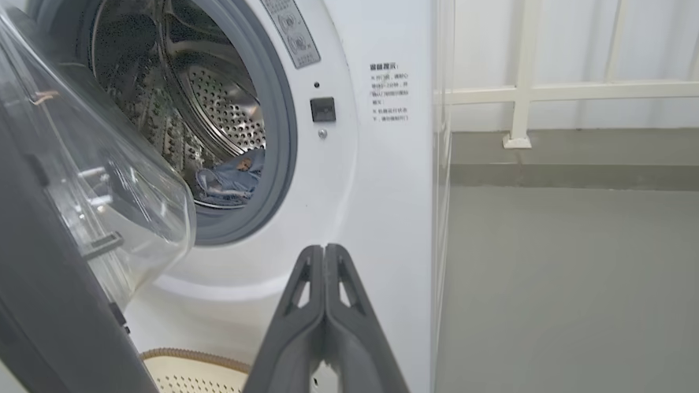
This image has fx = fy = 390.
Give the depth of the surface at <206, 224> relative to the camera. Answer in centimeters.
44.8cm.
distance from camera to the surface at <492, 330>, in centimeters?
64.4cm.
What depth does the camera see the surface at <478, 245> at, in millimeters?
840mm.
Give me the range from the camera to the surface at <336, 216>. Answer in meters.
0.378m.
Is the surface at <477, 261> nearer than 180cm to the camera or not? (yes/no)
Yes.
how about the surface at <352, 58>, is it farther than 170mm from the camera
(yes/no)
Yes.
